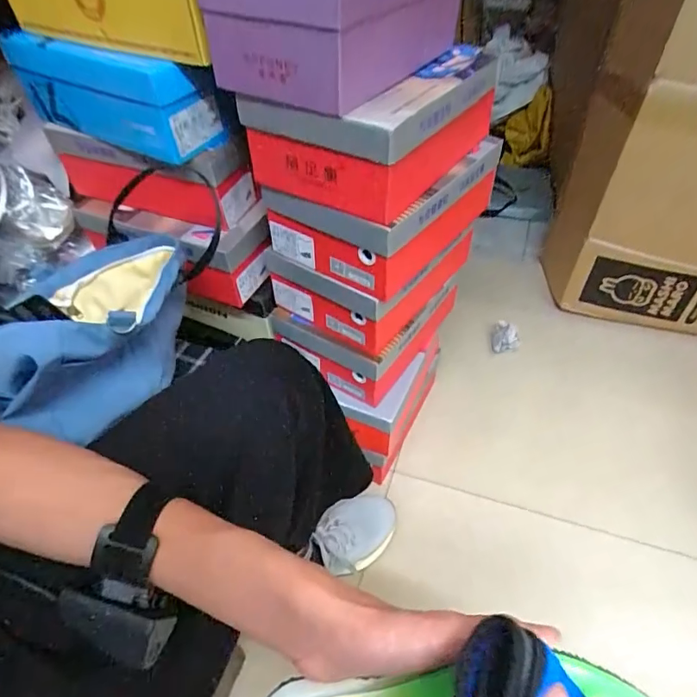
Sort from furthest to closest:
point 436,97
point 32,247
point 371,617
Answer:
point 32,247
point 436,97
point 371,617

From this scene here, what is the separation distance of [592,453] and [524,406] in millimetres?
179

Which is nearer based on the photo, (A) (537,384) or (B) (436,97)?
(B) (436,97)

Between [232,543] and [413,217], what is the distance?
1.395ft

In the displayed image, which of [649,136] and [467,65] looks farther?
[649,136]

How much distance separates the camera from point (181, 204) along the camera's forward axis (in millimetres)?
711

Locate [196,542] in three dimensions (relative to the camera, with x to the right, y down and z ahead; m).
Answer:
(-0.091, 0.116, 0.288)

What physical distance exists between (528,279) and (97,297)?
1083 millimetres

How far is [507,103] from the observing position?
5.283 feet

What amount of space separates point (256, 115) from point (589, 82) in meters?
1.404

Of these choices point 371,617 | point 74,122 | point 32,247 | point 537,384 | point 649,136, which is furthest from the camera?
point 537,384

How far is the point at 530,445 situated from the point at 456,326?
1.124ft

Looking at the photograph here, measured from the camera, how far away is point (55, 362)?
1.713 ft

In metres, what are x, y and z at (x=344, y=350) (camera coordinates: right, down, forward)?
(-0.006, 0.003, 0.751)

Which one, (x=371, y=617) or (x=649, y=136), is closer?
(x=371, y=617)

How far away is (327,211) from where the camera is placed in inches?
23.31

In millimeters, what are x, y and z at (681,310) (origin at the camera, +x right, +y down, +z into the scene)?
(786, -89, 1134)

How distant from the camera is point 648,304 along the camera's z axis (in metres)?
1.144

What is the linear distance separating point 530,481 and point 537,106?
1256mm

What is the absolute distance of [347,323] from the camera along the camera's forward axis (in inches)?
27.93

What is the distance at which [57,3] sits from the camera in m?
0.586

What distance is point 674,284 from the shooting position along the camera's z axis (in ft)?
3.615

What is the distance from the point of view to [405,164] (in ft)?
1.744
